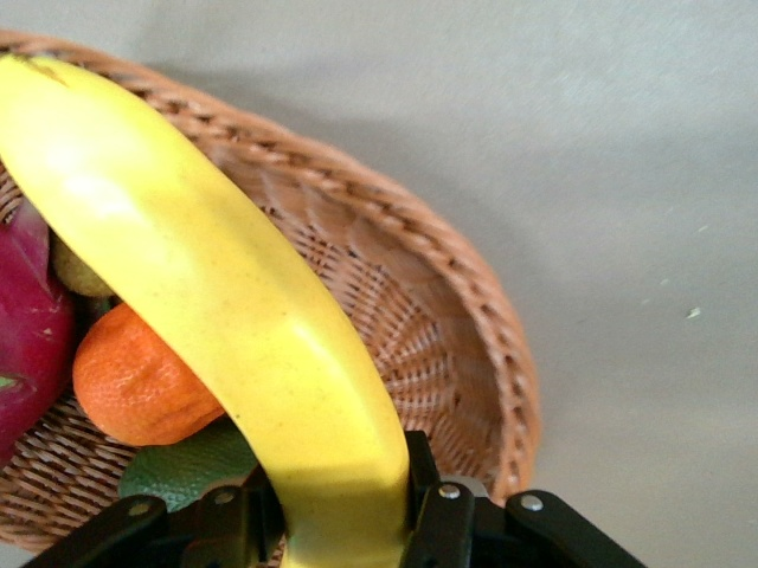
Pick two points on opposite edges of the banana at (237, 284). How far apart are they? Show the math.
Actual span ≈ 3.5 cm
Endpoints: (162, 337), (292, 246)
Span in pixels = √((292 − 162)² + (337 − 246)²) = 159 px
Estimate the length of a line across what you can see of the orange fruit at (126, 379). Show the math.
Actual span ≈ 6.3 cm
Endpoints: (85, 337), (183, 438)
Span in pixels = √((183 − 85)² + (438 − 337)²) = 141 px
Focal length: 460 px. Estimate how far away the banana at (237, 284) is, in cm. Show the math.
Distance from the camera = focal length × actual span / span in pixels = 460 × 3.5 / 159 = 10.1 cm
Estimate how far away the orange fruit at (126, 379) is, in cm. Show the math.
Distance from the camera = focal length × actual span / span in pixels = 460 × 6.3 / 141 = 20.6 cm
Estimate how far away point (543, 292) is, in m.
0.248
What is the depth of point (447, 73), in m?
0.219
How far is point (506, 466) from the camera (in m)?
0.211
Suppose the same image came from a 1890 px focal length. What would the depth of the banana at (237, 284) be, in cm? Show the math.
Distance from the camera = focal length × actual span / span in pixels = 1890 × 3.5 / 159 = 41.6 cm
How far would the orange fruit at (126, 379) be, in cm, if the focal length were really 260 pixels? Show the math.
Distance from the camera = focal length × actual span / span in pixels = 260 × 6.3 / 141 = 11.6 cm
